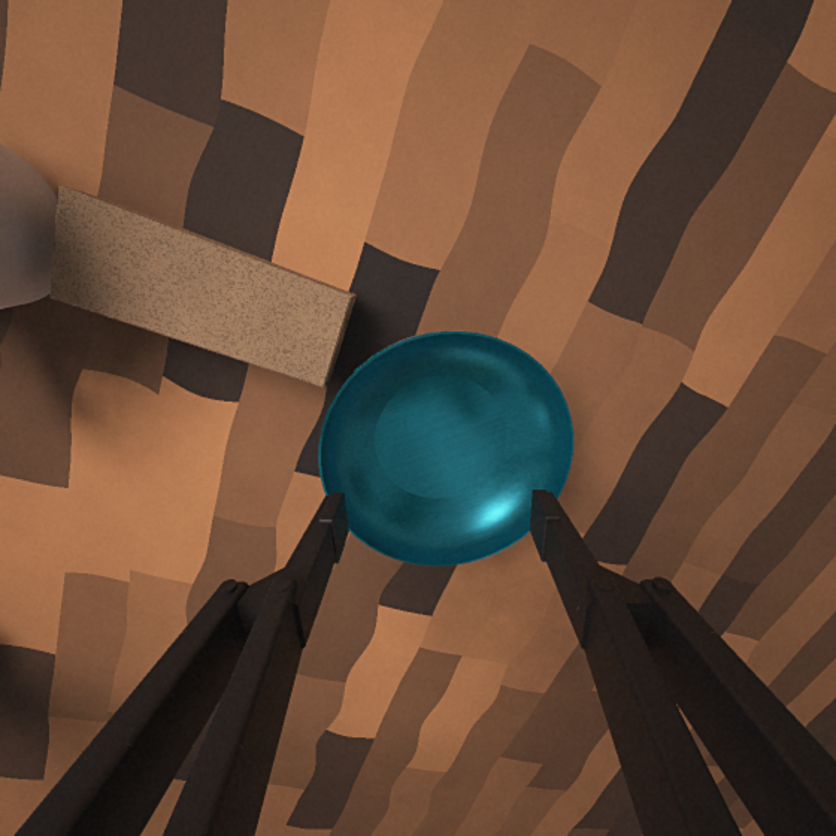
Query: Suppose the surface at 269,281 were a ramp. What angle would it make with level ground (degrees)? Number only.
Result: 0
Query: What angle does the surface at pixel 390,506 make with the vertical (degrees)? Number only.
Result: 59
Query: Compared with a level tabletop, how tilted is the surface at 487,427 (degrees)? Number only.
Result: 0
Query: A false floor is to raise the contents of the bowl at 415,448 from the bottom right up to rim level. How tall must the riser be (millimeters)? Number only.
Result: 27
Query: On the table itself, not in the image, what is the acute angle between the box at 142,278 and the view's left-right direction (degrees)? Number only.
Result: 21
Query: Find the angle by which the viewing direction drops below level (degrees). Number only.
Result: 70
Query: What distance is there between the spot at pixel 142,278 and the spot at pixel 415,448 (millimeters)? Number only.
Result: 141
